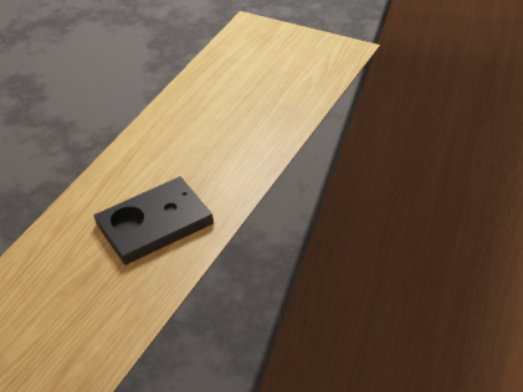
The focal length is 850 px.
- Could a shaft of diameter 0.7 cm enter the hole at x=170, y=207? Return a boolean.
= True
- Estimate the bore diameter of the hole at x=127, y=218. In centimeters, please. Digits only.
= 3.6
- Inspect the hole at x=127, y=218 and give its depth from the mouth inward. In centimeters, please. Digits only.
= 1.3
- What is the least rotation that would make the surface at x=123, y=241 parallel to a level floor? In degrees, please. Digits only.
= 1
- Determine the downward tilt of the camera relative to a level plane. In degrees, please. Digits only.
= 43
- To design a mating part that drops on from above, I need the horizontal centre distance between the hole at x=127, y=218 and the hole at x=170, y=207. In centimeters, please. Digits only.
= 4.6
